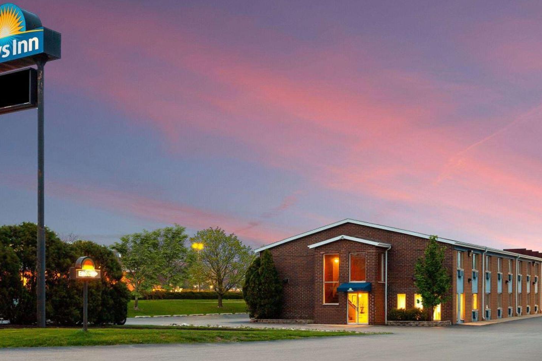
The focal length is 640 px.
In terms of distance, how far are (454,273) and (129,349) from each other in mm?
29648

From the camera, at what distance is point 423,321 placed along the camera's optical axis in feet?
137

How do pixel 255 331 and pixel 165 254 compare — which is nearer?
pixel 255 331

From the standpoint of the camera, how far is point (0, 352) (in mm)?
18195

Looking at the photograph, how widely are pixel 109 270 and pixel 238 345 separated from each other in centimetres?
1479

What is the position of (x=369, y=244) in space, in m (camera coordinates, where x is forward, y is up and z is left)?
(43.26, -4.39, -6.72)

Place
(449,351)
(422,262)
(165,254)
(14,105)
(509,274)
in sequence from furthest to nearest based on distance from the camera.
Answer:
(165,254)
(509,274)
(422,262)
(14,105)
(449,351)

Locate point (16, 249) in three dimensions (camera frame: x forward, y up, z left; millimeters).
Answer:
(31161, -3293, 12128)

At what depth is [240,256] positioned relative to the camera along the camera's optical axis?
78.1 metres

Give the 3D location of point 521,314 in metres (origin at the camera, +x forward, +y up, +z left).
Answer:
(60.93, -12.96, -24.28)

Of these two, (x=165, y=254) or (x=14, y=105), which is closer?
(x=14, y=105)

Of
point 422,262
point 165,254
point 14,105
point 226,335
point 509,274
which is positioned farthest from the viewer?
point 165,254

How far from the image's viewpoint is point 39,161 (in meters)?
29.4

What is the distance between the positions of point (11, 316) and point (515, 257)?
4539 cm

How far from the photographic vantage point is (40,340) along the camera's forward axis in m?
20.4

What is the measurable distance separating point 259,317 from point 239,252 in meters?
31.4

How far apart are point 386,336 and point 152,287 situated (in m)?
46.2

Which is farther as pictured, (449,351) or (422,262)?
(422,262)

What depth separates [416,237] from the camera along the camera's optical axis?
44.2 meters

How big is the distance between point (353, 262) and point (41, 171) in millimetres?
22562

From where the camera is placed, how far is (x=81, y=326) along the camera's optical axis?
1218 inches

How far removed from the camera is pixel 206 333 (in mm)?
25167

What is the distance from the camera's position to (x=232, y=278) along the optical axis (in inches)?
3028
